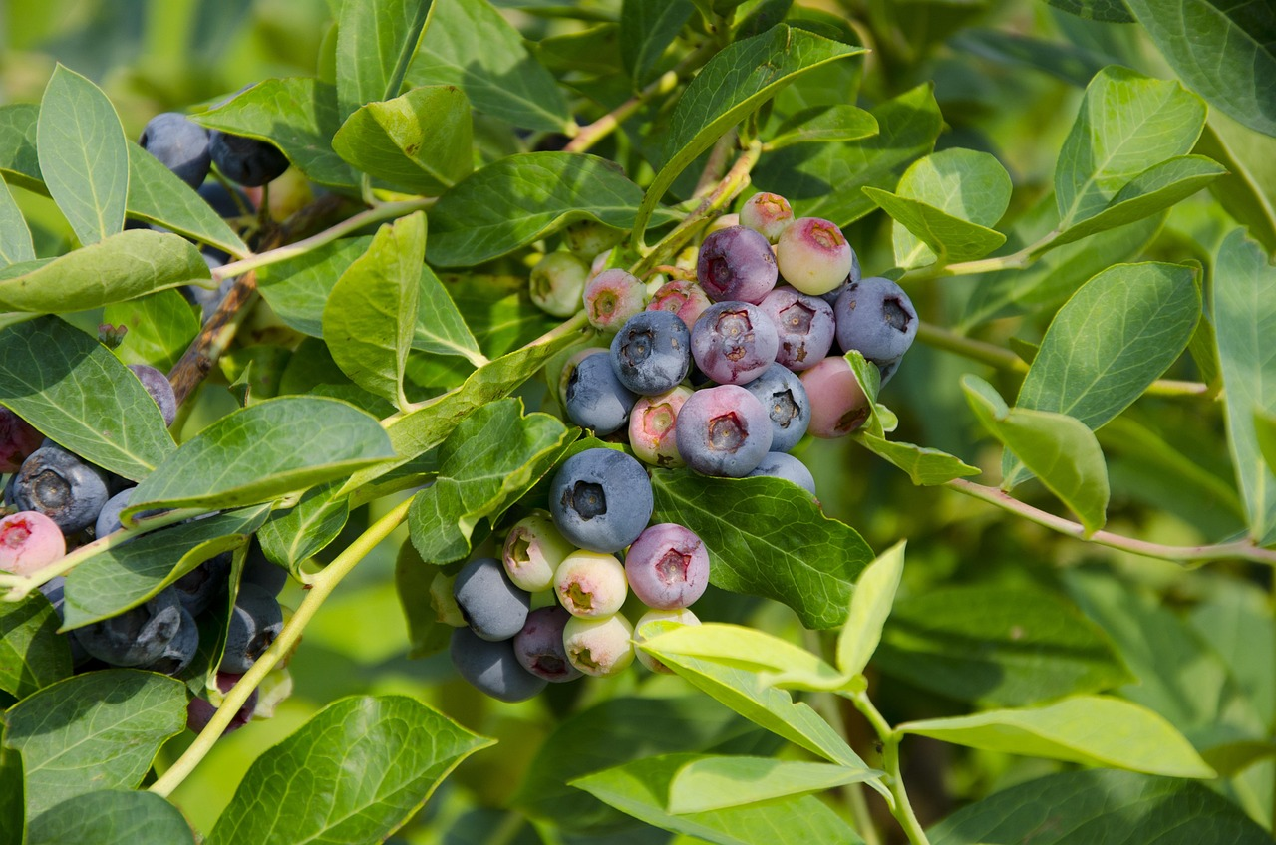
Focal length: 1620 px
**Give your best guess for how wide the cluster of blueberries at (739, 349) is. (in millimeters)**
57 mm, roughly.

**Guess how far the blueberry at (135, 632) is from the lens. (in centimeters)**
It's roughly 25 cm from the lens.

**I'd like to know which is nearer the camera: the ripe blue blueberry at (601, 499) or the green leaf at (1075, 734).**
The green leaf is in front.

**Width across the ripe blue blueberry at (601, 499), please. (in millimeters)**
That'd be about 16 mm.

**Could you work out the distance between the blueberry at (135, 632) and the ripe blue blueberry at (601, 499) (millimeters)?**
My estimate is 75 mm.

